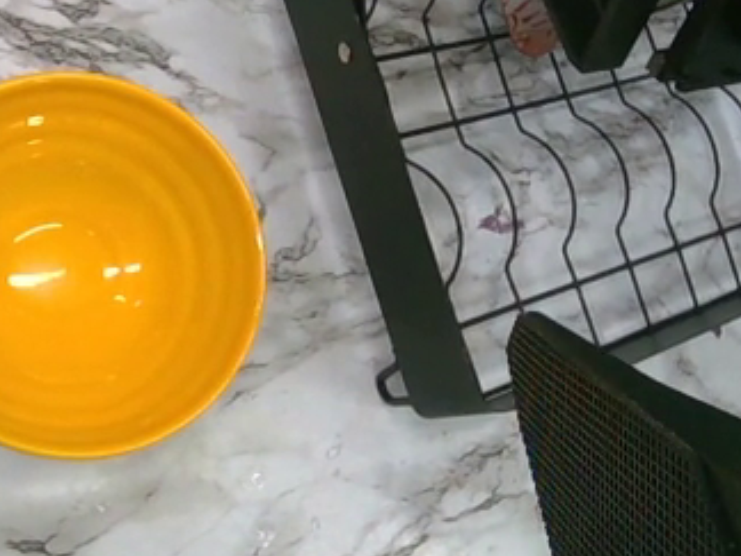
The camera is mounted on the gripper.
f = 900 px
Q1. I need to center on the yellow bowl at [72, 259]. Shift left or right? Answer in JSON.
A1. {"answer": "left"}

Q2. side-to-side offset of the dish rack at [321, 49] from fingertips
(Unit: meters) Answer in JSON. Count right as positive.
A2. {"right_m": 0.024}

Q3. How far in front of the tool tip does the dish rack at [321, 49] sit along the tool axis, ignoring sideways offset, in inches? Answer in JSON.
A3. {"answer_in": 8.4}

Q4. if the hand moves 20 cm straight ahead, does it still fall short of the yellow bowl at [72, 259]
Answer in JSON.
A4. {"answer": false}

